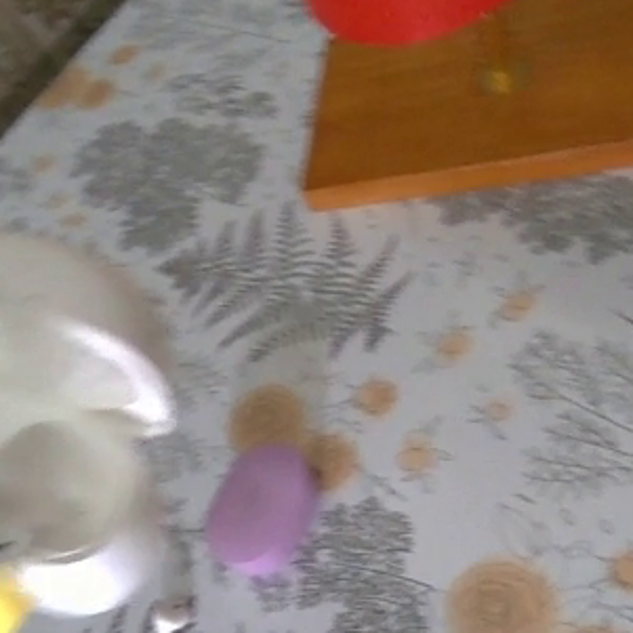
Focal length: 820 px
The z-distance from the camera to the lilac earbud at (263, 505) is 14 in.
